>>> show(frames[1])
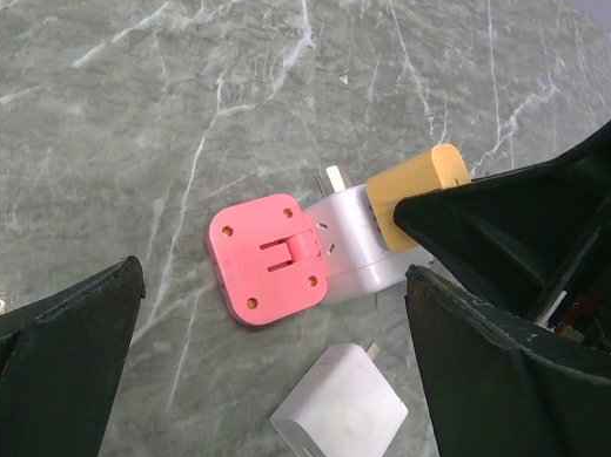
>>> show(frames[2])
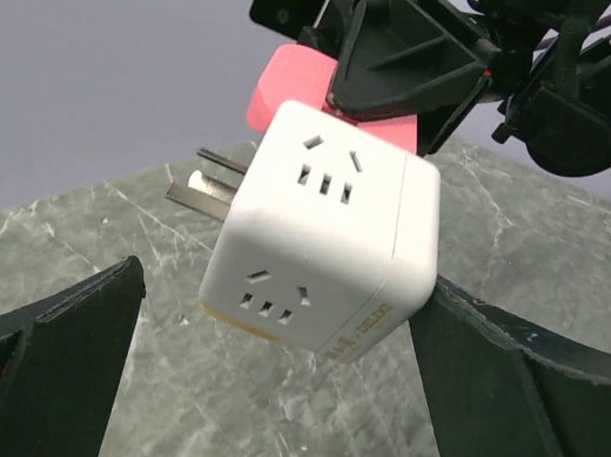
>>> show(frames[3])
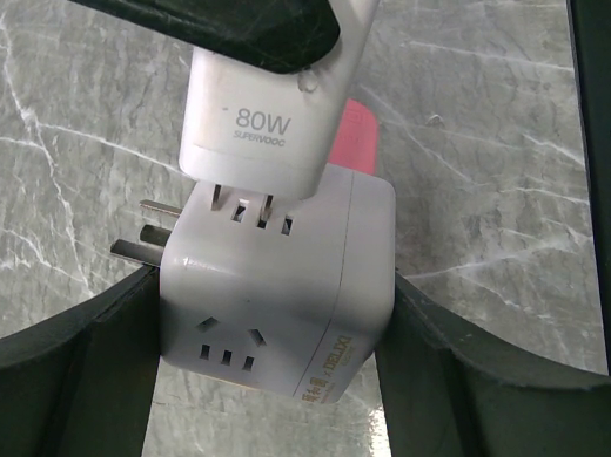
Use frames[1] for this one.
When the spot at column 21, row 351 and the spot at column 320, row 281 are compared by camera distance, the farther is the spot at column 320, row 281.
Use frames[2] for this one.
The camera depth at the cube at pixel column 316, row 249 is 0.12 meters.
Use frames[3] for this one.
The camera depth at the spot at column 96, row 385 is 0.09 meters.
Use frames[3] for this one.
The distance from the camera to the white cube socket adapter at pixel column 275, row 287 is 0.11 meters.
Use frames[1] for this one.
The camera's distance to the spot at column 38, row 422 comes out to 0.09 meters.
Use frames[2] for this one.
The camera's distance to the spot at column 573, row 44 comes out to 0.26 meters.
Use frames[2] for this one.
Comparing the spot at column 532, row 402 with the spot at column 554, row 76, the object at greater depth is the spot at column 554, row 76.
